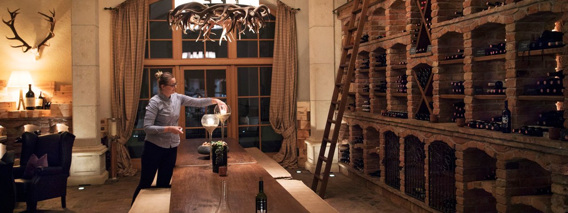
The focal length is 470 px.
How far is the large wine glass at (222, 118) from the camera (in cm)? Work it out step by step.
Opposite edges: (215, 105), (224, 140)
Physical size: about 31.3 cm
Apparent size = sqrt((224 - 215)^2 + (140 - 105)^2) = 36 px
Distance = focal length * physical size / apparent size = 470 * 31.3 / 36 = 408.6 cm
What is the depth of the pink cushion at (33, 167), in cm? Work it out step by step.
Opposite edges: (23, 175), (47, 158)
Physical size: about 33.5 cm
Apparent size = sqrt((47 - 23)^2 + (175 - 158)^2) = 29 px
Distance = focal length * physical size / apparent size = 470 * 33.5 / 29 = 542.9 cm
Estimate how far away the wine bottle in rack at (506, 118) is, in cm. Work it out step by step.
Opposite edges: (506, 100), (506, 133)
Physical size: about 27.8 cm
Apparent size = 133 - 100 = 33 px
Distance = focal length * physical size / apparent size = 470 * 27.8 / 33 = 395.9 cm
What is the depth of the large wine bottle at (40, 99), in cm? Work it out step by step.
Opposite edges: (40, 91), (39, 109)
Physical size: about 28.3 cm
Apparent size = sqrt((40 - 39)^2 + (109 - 91)^2) = 18 px
Distance = focal length * physical size / apparent size = 470 * 28.3 / 18 = 738.9 cm
